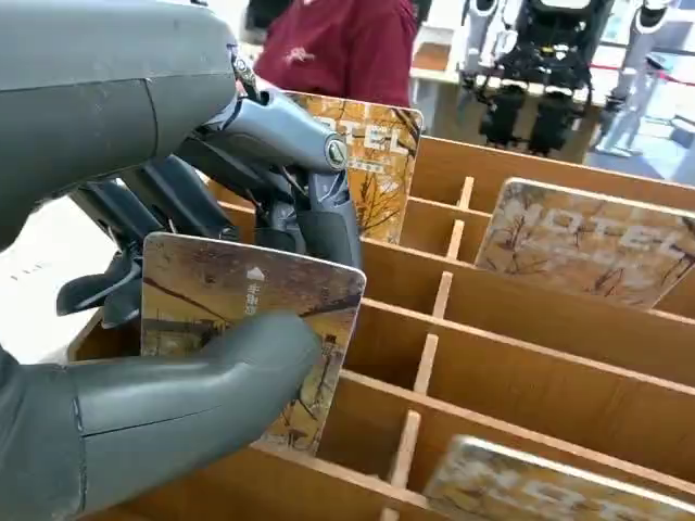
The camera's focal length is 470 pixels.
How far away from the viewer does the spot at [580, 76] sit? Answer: 1.76 m
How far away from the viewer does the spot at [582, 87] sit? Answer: 1.78 m
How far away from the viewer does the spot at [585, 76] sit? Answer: 1.76 m
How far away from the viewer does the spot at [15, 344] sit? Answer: 0.20 m
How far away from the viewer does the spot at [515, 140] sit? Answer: 2.03 m
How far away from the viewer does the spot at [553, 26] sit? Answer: 1.73 m
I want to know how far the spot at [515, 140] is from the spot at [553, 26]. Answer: 0.45 m
